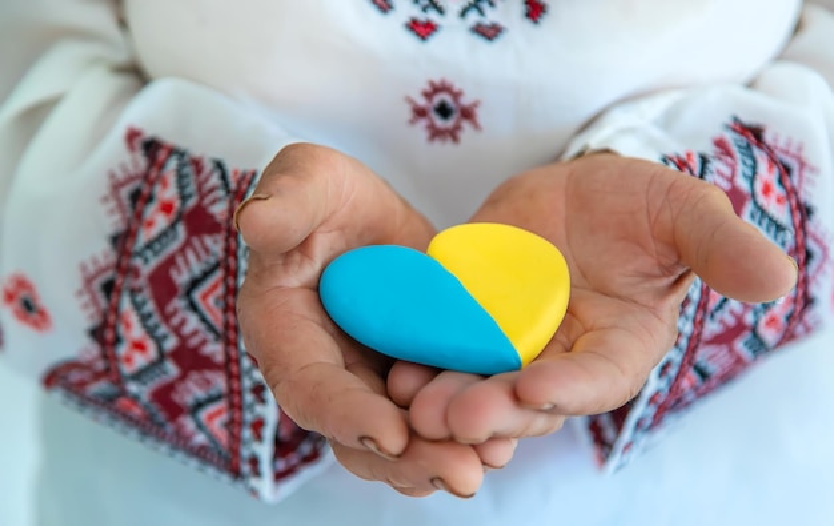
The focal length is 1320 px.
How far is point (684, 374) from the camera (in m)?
0.458
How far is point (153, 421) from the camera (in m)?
0.493
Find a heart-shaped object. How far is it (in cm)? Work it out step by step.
Pixel: (452, 297)
Endpoints: (321, 300), (569, 292)
Size in pixels = √((569 − 321)² + (300 − 292)²) = 248 px
Real size ≈ 7.5 cm
Depth = focal length × real size / size in pixels = 1320 × 7.5 / 248 = 39.9 cm
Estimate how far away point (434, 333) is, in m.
0.387
